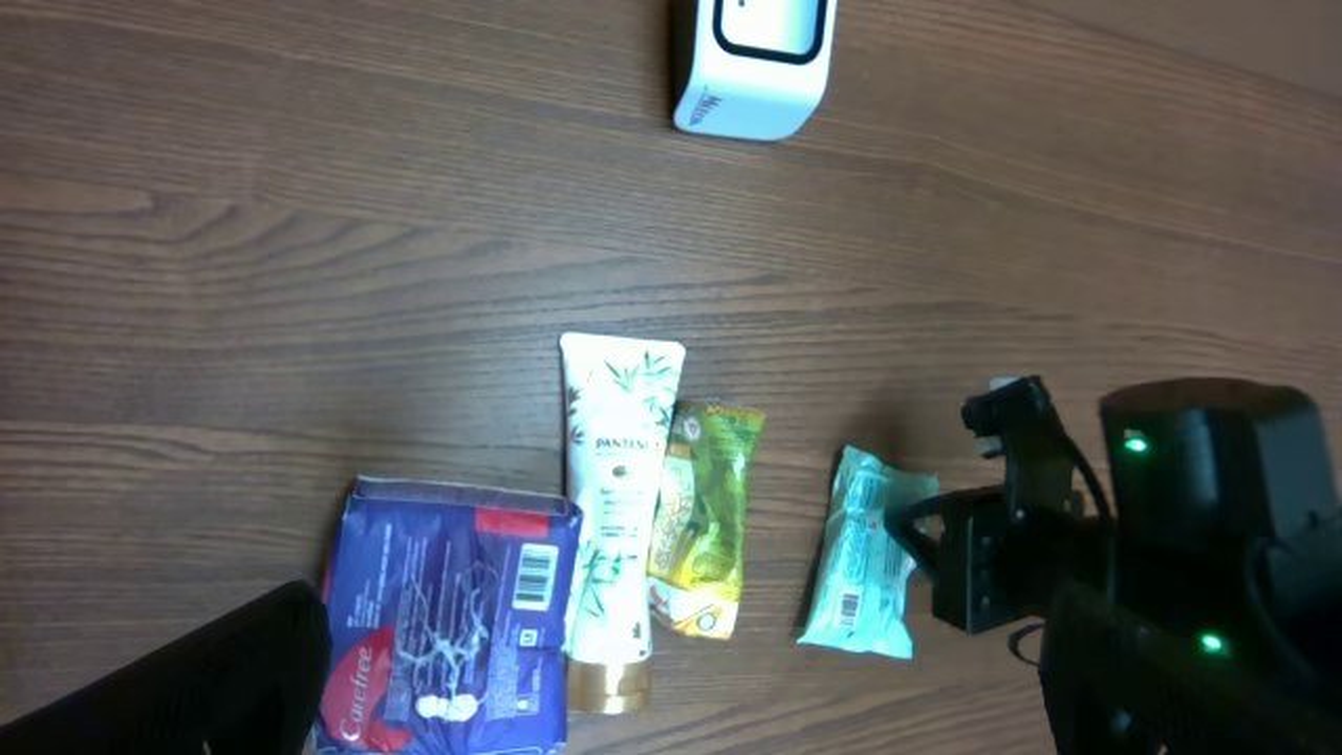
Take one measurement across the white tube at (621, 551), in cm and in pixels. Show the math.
True size: about 21.3 cm
Edge pixels: (621, 338), (621, 712)
Size in the image = 712 - 338 = 374 px
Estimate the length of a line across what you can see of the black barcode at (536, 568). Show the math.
True size: about 3.4 cm
Edge pixels: (530, 609), (540, 543)
Size in the image = sqrt((540 - 530)^2 + (609 - 543)^2) = 67 px
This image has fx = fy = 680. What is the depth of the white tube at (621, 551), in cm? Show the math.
Depth = focal length * true size / size in the image = 680 * 21.3 / 374 = 38.7 cm
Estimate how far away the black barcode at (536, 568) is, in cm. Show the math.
Depth = focal length * true size / size in the image = 680 * 3.4 / 67 = 34.5 cm
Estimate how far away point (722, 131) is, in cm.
45.4
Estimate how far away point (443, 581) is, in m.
0.334
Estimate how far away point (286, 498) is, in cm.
36.7
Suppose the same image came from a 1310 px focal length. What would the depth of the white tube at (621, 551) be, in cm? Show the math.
Depth = focal length * true size / size in the image = 1310 * 21.3 / 374 = 74.6 cm
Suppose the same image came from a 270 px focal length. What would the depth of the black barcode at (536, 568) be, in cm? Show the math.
Depth = focal length * true size / size in the image = 270 * 3.4 / 67 = 13.7 cm
